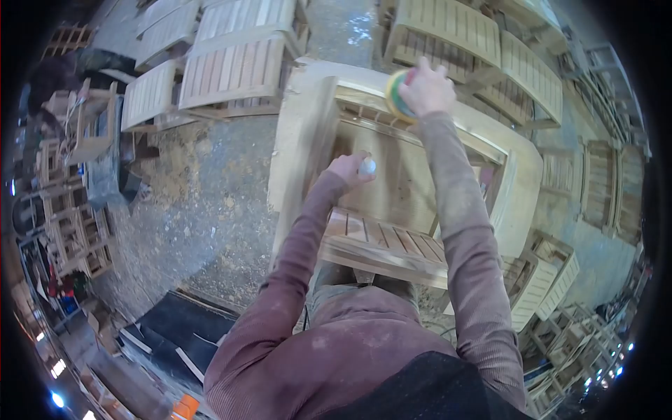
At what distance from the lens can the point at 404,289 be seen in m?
0.552

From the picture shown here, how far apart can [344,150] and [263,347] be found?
2.043 ft

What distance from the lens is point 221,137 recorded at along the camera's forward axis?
1.183m

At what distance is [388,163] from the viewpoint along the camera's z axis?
69.4 centimetres

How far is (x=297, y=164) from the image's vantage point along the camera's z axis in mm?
416

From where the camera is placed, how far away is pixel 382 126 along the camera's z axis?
633 mm

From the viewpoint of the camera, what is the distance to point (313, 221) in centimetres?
36.4

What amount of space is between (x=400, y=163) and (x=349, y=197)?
0.212m

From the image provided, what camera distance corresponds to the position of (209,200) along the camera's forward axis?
128.3cm

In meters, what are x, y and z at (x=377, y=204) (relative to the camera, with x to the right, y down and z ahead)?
(0.164, -0.027, 0.723)

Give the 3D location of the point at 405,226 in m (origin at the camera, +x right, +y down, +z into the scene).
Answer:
(0.263, 0.049, 0.717)

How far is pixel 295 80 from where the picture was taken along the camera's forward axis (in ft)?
2.117

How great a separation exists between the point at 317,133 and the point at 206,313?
63.45 inches

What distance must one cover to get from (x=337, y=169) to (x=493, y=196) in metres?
0.376

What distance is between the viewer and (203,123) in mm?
1159

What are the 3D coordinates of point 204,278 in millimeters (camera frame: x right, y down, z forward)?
(-988, 527, 1451)

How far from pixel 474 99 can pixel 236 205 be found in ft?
5.276

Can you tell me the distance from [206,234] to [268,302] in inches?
51.81
